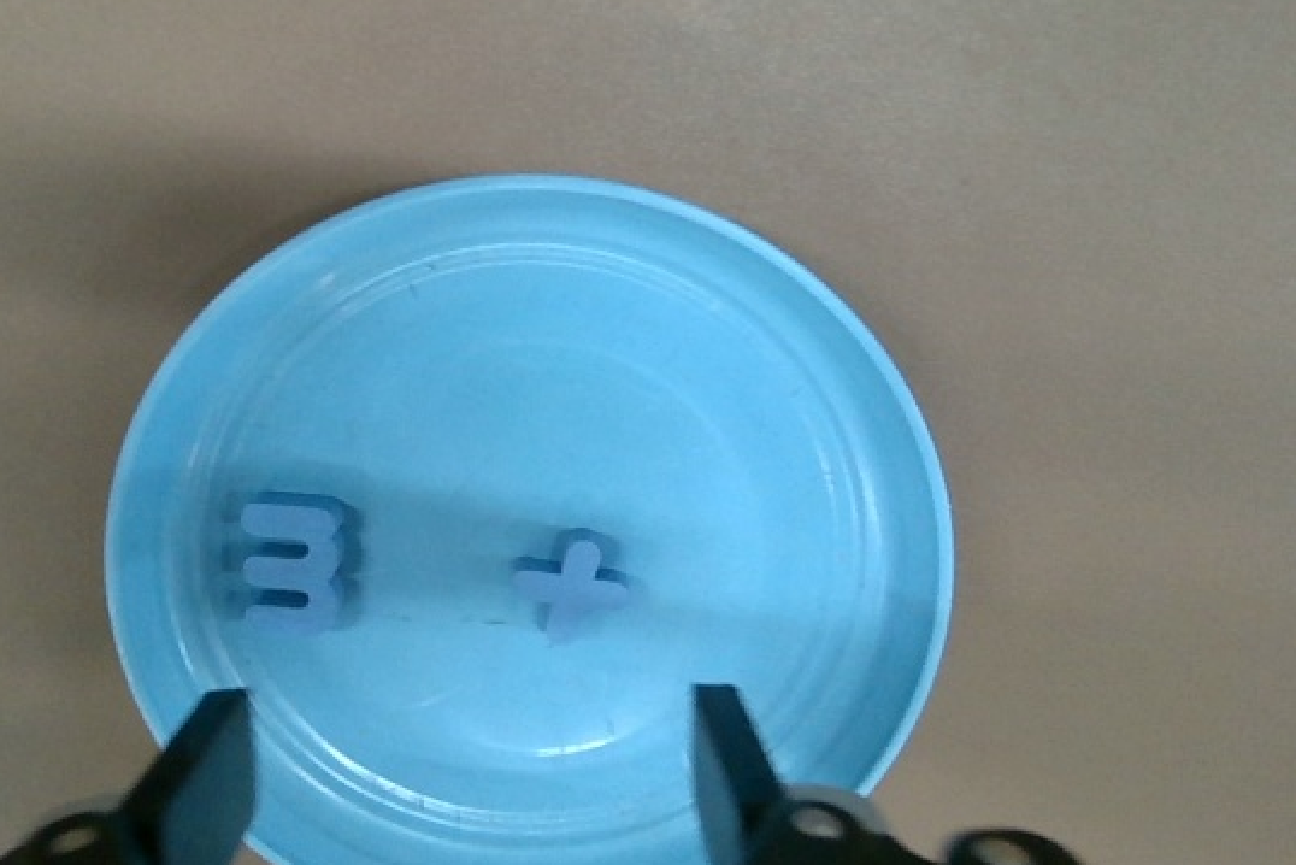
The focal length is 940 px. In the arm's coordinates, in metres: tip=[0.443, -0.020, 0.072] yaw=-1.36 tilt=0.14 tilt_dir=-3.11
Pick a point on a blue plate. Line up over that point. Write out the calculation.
Blue plate: at (519, 461)
Going straight down, the gripper lands at: (493, 548)
Offset right in the picture: about 0.007 m
Offset up in the picture: about 0.022 m
Picture right, in the arm's axes = (cos(yaw), sin(yaw)) = (cos(-1.36), sin(-1.36)) = (0.209, -0.978)
Picture up, in the arm's axes = (-sin(yaw), cos(yaw)) = (0.978, 0.209)
Move = offset right * picture right + offset up * picture up = 0.007 * (0.209, -0.978) + 0.022 * (0.978, 0.209) = (0.023, -0.002) m
New position = tip + move = (0.443, -0.020) + (0.023, -0.002) = (0.466, -0.022) m
Length of the move = sqrt(0.023^2 + (-0.002)^2) = 0.023 m
Lined up to begin with (within 0.02 m)? 0.023 >= 0.02, so no
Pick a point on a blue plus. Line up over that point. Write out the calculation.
Blue plus: at (572, 584)
Going straight down, the gripper lands at: (493, 548)
Offset right in the picture: about 0.019 m
Offset up in the picture: about -0.009 m
Picture right, in the arm's axes = (cos(yaw), sin(yaw)) = (cos(-1.36), sin(-1.36)) = (0.209, -0.978)
Picture up, in the arm's axes = (-sin(yaw), cos(yaw)) = (0.978, 0.209)
Move = offset right * picture right + offset up * picture up = 0.019 * (0.209, -0.978) + (-0.009) * (0.978, 0.209) = (-0.005, -0.020) m
New position = tip + move = (0.443, -0.020) + (-0.005, -0.020) = (0.438, -0.040) m
Length of the move = sqrt((-0.005)^2 + (-0.020)^2) = 0.021 m
Lined up to begin with (within 0.02 m)? 0.021 >= 0.02, so no
